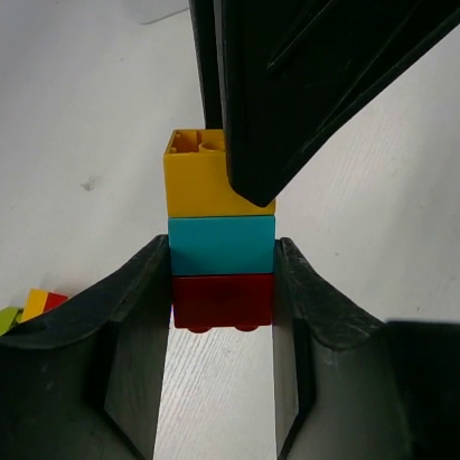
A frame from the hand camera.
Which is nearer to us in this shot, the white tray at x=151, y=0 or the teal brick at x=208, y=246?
the teal brick

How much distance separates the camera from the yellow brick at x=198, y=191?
~4.9 in

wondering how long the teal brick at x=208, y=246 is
~1.2 in

